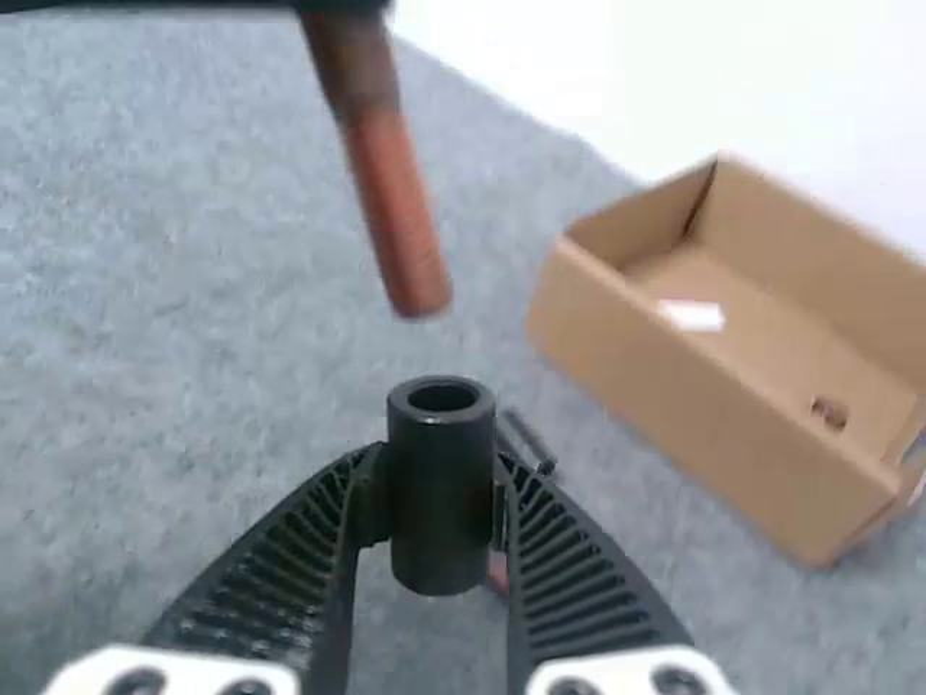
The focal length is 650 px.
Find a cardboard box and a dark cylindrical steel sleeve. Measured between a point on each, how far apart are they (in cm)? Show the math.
Cardboard box: at (738, 322), depth ≈ 42.1 cm
Dark cylindrical steel sleeve: at (442, 416), depth ≈ 11.2 cm
Gap across the image ≈ 17.7 cm
Depth gap = 42.1 - 11.2 = 30.9 cm
Distance = √(gap across the image² + depth gap²) = √(17.7² + 30.9²) = 35.6 cm
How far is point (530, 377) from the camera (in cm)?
35.4
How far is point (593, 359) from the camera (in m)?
0.345
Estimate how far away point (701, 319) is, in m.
0.413
